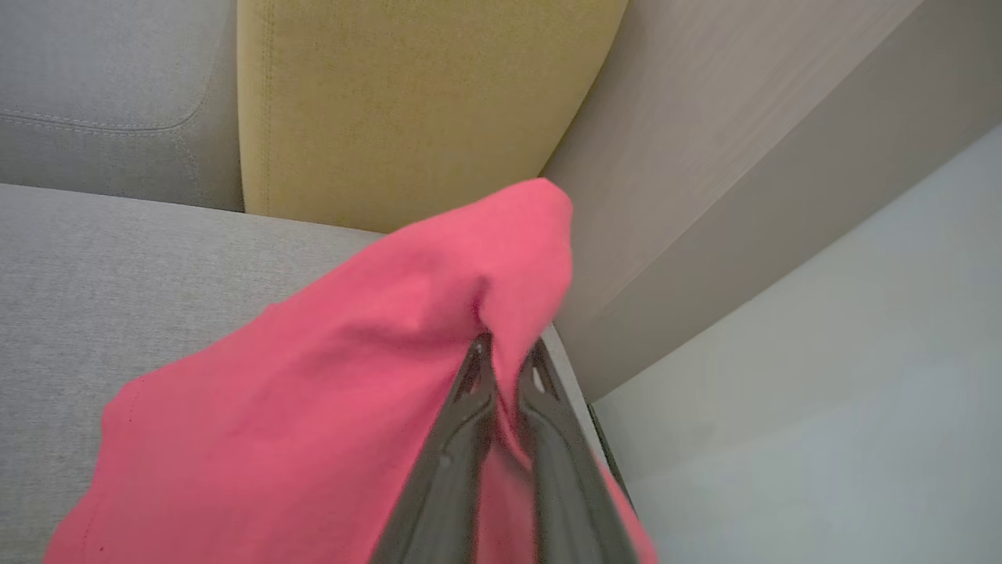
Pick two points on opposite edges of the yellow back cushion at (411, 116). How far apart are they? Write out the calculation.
Physical size ≈ 31.0 cm
Edge pixels: (239, 116), (574, 116)
Size in pixels = 574 − 239 = 335 px
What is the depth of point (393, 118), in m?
0.330
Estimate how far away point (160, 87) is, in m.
0.371
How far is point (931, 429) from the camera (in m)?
0.272
